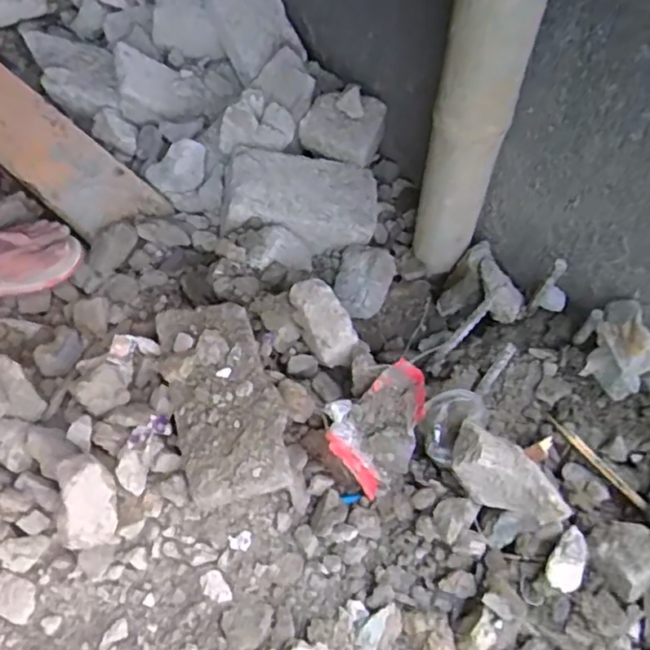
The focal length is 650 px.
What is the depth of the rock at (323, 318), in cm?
73.6
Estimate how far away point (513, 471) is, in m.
0.60
